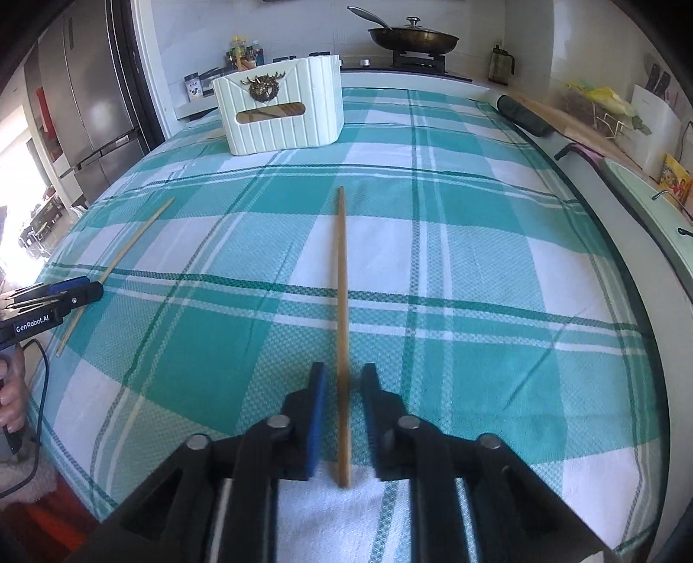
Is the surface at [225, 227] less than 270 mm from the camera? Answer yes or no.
Yes.
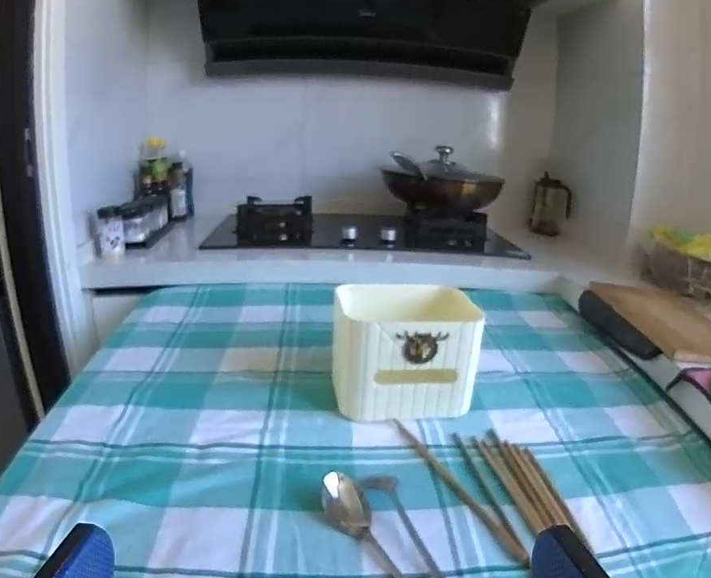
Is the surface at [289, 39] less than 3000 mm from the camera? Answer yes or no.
Yes.
